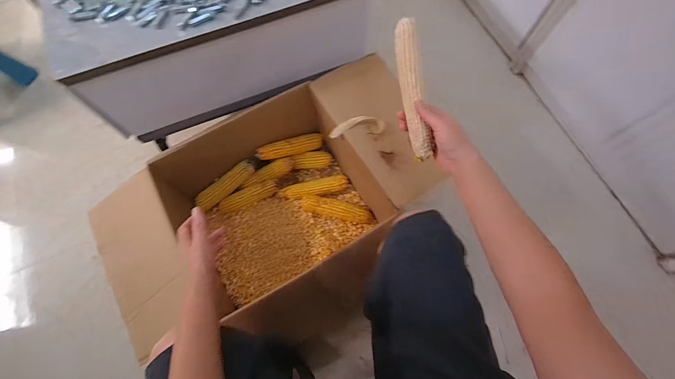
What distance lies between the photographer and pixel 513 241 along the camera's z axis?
40.1 centimetres

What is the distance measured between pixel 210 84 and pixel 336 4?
0.448m

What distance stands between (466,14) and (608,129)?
67.6 centimetres

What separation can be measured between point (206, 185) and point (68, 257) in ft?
1.663

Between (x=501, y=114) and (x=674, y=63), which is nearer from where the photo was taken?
(x=674, y=63)

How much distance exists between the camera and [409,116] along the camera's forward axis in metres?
0.502

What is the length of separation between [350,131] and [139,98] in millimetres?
536

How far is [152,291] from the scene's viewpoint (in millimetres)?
696

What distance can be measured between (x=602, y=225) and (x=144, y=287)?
1.417 metres

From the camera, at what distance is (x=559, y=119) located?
111.8 cm

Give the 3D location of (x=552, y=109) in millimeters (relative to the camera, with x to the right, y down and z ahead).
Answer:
(761, -284, 1127)

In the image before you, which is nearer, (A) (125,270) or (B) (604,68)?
(A) (125,270)

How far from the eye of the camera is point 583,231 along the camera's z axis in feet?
3.872

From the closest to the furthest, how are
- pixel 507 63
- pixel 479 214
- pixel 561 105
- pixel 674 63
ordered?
pixel 479 214
pixel 674 63
pixel 561 105
pixel 507 63

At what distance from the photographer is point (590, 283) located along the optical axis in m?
1.200

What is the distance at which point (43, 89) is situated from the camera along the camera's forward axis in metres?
1.128

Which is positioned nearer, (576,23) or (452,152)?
(452,152)

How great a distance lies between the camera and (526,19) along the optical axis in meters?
1.048

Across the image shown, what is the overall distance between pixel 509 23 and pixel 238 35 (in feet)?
3.009

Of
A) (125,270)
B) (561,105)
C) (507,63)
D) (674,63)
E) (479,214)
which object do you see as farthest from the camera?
(507,63)

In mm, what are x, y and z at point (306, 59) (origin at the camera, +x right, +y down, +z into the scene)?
(-99, -422, 1031)

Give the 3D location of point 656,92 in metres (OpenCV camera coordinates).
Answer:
(0.847, -0.256, 0.844)

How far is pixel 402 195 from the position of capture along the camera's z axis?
29.11 inches
